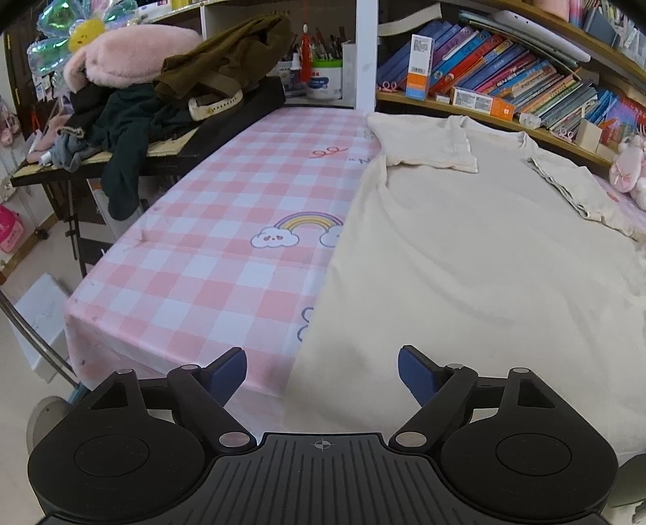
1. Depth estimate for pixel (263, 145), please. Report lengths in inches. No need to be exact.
16 in
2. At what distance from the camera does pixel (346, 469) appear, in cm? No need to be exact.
5 cm
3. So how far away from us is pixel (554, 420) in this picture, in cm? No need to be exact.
5 cm
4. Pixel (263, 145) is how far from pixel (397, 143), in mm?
201 mm
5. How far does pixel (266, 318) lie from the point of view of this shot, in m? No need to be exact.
0.20 m
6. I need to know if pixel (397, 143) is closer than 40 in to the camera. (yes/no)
Yes
